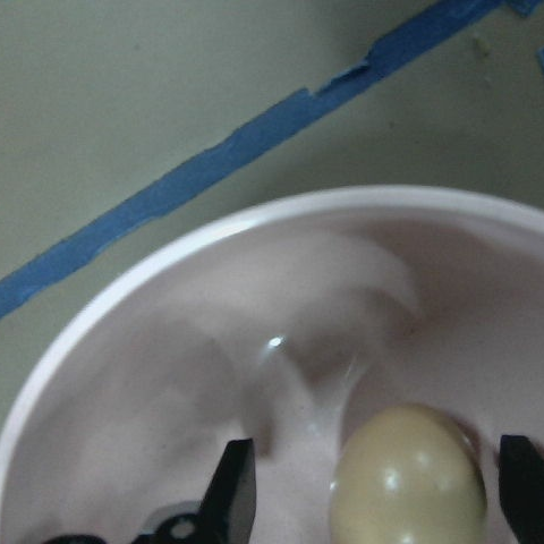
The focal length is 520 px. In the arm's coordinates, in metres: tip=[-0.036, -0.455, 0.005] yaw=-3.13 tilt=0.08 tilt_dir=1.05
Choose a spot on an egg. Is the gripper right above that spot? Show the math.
Egg: at (407, 486)
Going straight down, the gripper lands at: (374, 461)
Offset right in the image ~ 0.008 m
Offset up in the image ~ 0.007 m (measured parallel to the ground, though from here the point appears below the landing spot)
Image right, in the arm's axes = (cos(yaw), sin(yaw)) = (cos(-3.13), sin(-3.13)) = (-1.000, -0.012)
Image up, in the arm's axes = (-sin(yaw), cos(yaw)) = (0.012, -1.000)
Move = offset right * image right + offset up * image up = 0.008 * (-1.000, -0.012) + 0.007 * (0.012, -1.000) = (-0.008, -0.007) m
Target = tip + move = (-0.036, -0.455) + (-0.008, -0.007) = (-0.044, -0.462) m
Distance to move = sqrt((-0.008)**2 + (-0.007)**2) = 0.011 m
Lined up (within 0.02 m)? 0.011 < 0.02, so yes
